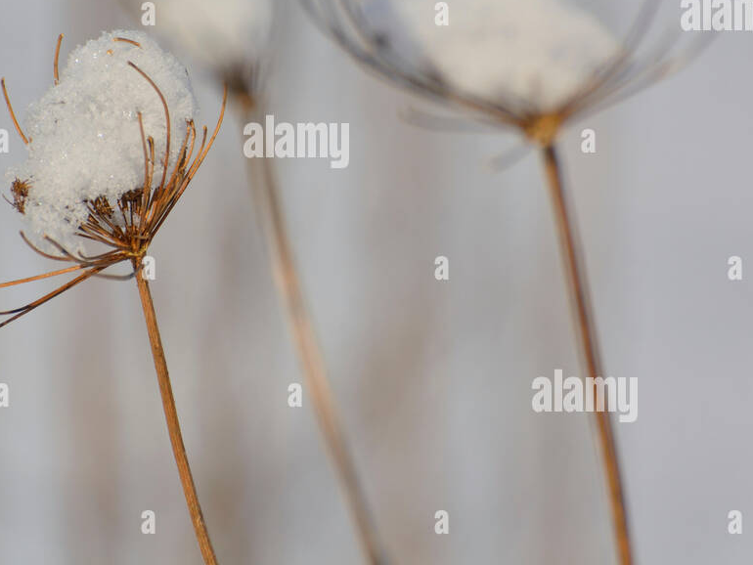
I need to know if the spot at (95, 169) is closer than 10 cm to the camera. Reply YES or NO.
NO

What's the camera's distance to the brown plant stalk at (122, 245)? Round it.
15 cm or so.

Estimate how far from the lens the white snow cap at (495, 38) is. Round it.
It's about 17 cm away.

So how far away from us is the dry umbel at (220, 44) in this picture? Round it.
Estimated at 18 cm.

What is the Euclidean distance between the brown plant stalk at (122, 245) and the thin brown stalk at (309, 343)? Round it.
I'd say 4 cm.

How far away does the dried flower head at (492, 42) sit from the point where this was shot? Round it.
Its depth is about 17 cm.

